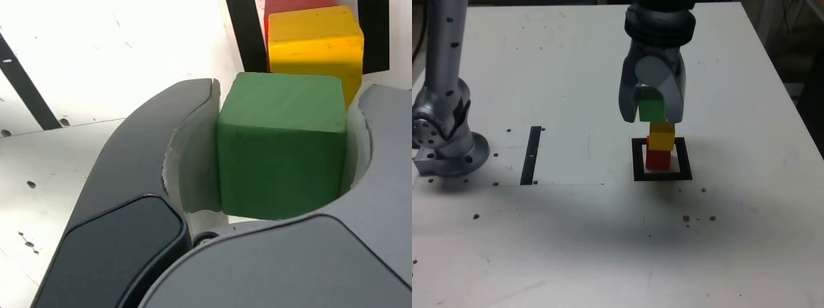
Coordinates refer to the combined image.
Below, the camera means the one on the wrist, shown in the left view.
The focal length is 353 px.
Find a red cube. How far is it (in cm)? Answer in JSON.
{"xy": [299, 0], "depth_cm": 20.5}
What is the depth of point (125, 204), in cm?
7.3
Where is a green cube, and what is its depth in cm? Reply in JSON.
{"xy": [282, 141], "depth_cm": 10.7}
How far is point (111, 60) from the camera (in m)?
0.262
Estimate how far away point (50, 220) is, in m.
0.394
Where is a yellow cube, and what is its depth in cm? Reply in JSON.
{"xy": [315, 44], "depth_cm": 14.9}
